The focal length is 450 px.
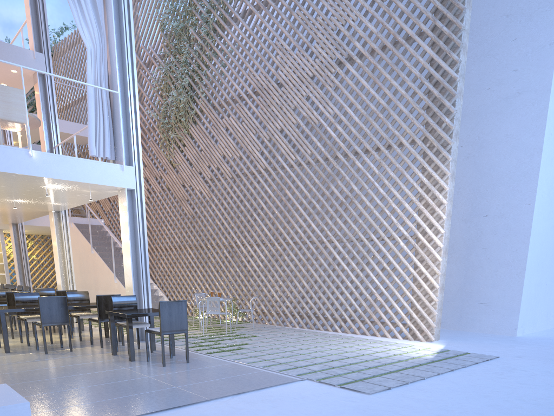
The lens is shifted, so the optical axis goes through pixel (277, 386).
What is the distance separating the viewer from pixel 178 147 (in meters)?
5.75

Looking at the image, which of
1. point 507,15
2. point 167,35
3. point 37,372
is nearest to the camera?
point 37,372

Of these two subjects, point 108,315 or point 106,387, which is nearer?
point 106,387

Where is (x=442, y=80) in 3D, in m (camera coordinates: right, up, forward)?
(1.30, 2.40, 3.49)

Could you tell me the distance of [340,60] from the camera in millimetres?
4127

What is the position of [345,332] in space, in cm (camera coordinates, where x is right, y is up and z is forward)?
(70, 56, 457)

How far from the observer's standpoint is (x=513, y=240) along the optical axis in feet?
13.9

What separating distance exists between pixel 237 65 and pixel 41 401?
4.49 meters

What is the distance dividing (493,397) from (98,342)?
3.10 meters

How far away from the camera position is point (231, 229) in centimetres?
532

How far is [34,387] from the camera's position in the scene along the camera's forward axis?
7.65ft

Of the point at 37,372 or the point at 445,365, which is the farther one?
the point at 445,365

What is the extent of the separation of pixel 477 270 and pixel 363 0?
101 inches

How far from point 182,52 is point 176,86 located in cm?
36

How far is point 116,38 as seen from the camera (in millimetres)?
3330

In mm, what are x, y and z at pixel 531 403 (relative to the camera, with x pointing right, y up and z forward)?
(1215, -79, 2125)

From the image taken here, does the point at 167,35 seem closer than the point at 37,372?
No

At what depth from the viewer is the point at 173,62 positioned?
551 cm

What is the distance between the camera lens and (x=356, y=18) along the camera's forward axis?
12.6ft

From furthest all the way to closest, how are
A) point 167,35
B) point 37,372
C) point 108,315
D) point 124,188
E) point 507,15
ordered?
point 167,35
point 507,15
point 124,188
point 108,315
point 37,372

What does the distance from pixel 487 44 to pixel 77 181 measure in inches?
153

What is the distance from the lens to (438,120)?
3.63 meters

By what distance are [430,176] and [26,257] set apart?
18.2 ft
